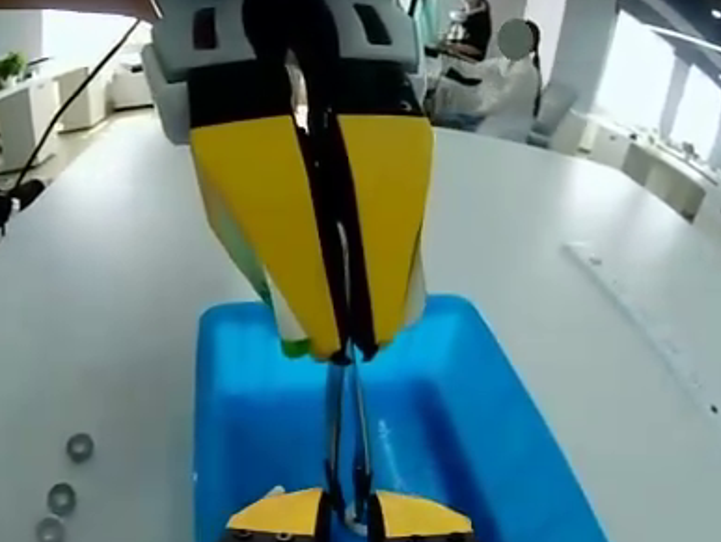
- the spot at pixel (565,304) camera depth: 287 mm
- nearer to lens (the spot at pixel (211,261) / the spot at pixel (636,412)): The spot at pixel (636,412)
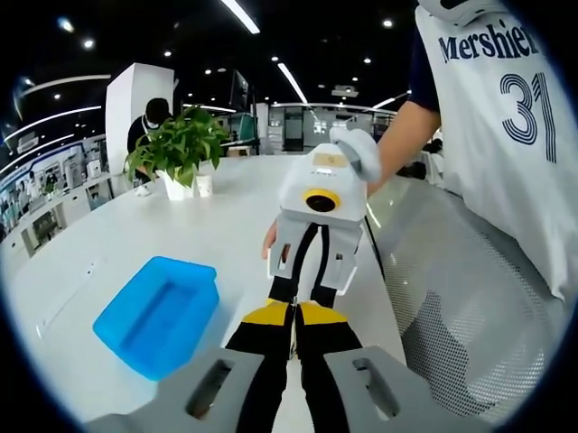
- the spot at pixel (372,162) camera depth: 138 mm
- nearer to lens (the potted plant seen at (176,149) / the container seen at (161,314)): The container
